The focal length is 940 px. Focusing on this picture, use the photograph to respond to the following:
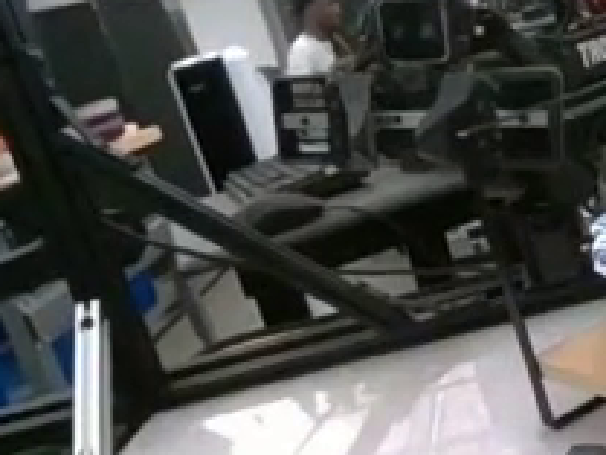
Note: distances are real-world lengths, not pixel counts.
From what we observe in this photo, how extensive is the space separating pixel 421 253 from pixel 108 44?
8.221 feet

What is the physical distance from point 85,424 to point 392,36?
41.2cm

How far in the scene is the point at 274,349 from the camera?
2.958 feet

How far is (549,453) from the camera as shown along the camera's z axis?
528 millimetres

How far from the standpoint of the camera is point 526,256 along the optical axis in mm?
768

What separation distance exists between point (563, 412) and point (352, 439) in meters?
0.17

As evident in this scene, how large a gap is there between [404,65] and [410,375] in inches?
10.06

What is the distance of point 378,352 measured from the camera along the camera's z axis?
2.720 ft

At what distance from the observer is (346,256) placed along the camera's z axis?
1203 millimetres

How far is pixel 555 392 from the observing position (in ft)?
1.97

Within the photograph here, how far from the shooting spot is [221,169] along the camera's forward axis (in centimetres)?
222.4

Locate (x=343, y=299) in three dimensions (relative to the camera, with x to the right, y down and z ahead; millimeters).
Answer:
(38, 64, 833)

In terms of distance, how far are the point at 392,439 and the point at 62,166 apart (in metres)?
0.36

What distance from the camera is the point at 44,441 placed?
939 mm

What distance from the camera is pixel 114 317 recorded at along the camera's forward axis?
2.842ft

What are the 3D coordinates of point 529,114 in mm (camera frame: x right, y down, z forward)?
(147, -74, 606)

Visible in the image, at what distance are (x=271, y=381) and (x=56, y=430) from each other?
0.701 ft

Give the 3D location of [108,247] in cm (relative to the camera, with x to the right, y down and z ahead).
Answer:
(-15.7, 2.0, 85.5)
